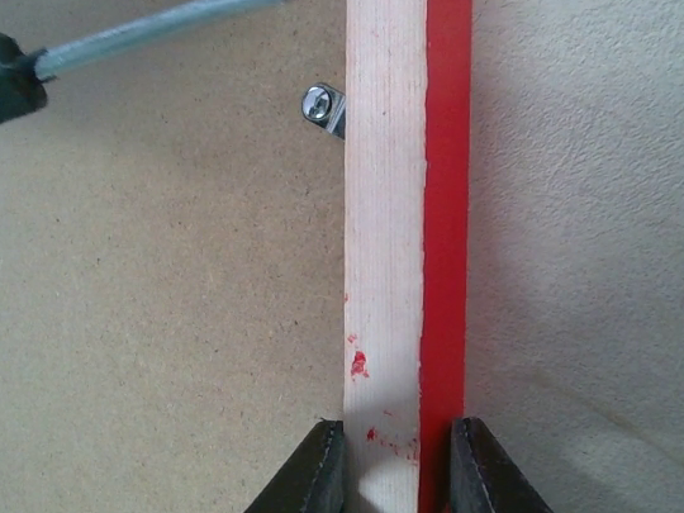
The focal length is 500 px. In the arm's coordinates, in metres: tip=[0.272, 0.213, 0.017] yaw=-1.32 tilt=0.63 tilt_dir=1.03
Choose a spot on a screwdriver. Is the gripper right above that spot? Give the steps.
Screwdriver: at (19, 74)
Spot straight below the gripper: (398, 449)
Gap right in the image ~ -0.040 m
Gap up in the image ~ 0.064 m
Image right, in the arm's axes = (cos(yaw), sin(yaw)) = (cos(-1.32), sin(-1.32)) = (0.248, -0.969)
Image up, in the arm's axes = (-sin(yaw), cos(yaw)) = (0.969, 0.248)
Move = gap right * image right + gap up * image up = -0.040 * (0.248, -0.969) + 0.064 * (0.969, 0.248) = (0.052, 0.055) m
Target = tip + move = (0.272, 0.213) + (0.052, 0.055) = (0.324, 0.268) m
Distance to move = sqrt(0.052**2 + 0.055**2) = 0.076 m
Lined up (within 0.02 m)? 0.076 >= 0.02, so no
